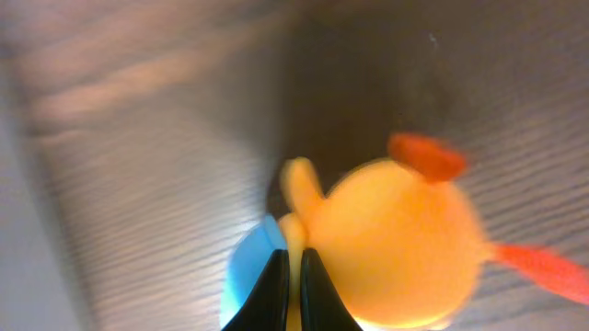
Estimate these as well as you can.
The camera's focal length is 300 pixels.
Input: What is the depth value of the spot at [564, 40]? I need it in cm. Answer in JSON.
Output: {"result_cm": 12.4}
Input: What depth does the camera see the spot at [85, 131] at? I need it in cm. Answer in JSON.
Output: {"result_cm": 16.2}
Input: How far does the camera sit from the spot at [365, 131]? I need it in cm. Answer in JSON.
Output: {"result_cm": 14.1}
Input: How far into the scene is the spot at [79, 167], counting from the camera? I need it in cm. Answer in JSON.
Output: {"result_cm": 16.6}
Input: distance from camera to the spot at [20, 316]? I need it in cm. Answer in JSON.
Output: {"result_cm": 18.8}
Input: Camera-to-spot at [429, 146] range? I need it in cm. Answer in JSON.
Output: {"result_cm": 13.8}
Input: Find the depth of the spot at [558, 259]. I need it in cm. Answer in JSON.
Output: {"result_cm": 13.8}
